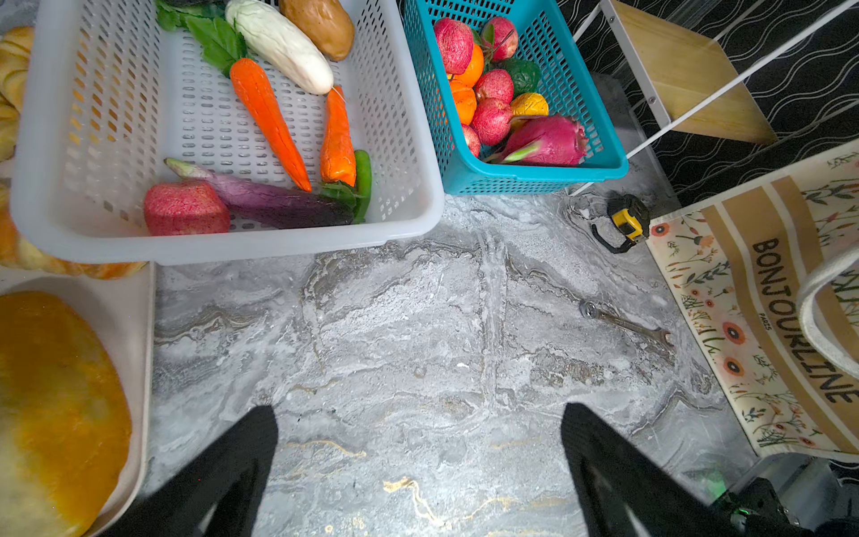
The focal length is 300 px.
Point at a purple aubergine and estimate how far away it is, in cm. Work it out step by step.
Pixel: (282, 207)
Endpoints: (251, 218), (260, 183)
Size in the image = √((260 - 251)² + (218 - 183)²) = 36 px
True size ≈ 3.1 cm
Distance from the camera = focal length × true size / size in the image = 300 × 3.1 / 36 = 25.8 cm
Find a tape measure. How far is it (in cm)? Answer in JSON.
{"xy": [627, 211], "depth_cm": 49.0}
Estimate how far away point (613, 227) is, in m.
0.511
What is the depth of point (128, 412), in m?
0.217
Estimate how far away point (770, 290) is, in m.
0.415
